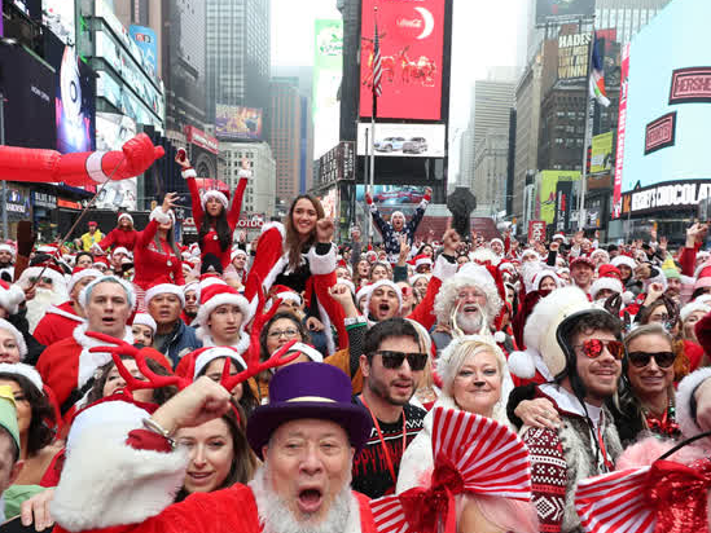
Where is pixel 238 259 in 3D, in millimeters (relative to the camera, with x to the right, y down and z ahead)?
(-2136, -116, 11176)

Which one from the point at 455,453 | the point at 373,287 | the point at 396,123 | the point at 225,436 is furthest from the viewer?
the point at 396,123

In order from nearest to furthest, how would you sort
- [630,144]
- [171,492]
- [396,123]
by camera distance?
1. [171,492]
2. [396,123]
3. [630,144]

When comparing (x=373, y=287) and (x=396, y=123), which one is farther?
(x=396, y=123)

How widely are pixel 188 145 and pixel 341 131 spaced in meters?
25.1

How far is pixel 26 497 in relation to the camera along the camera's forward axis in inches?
89.1

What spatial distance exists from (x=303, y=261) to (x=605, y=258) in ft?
26.4

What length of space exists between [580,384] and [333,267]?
11.0 feet

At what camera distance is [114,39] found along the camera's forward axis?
5721 centimetres

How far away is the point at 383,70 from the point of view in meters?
38.9

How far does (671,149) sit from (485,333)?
157 ft

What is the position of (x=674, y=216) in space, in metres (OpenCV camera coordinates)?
(25.22, -3.91, 45.10)

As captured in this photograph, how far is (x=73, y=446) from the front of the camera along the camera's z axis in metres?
1.36

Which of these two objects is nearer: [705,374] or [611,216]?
[705,374]

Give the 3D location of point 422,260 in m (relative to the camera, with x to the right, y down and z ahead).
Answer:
(1.24, -0.09, 10.61)

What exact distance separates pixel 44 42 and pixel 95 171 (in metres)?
34.6

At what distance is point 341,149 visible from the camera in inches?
2013

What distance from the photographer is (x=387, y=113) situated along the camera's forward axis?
39.5m

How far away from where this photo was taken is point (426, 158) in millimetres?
40018

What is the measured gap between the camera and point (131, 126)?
56.2 m

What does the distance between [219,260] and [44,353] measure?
3.57m

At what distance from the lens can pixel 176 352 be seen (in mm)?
5252

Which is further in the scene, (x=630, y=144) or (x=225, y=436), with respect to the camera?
(x=630, y=144)
